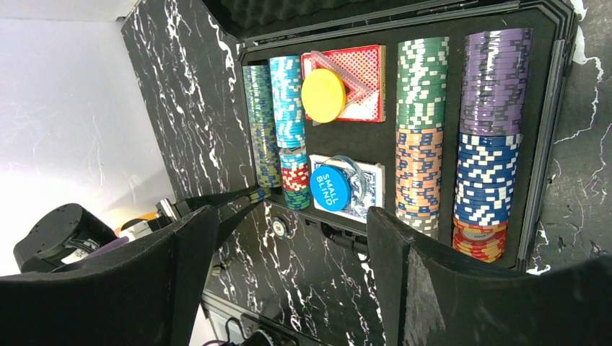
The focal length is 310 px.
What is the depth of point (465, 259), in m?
0.083
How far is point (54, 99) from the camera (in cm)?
68.1
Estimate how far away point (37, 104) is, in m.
0.661
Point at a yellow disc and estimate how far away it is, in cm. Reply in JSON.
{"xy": [324, 95], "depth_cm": 29.1}
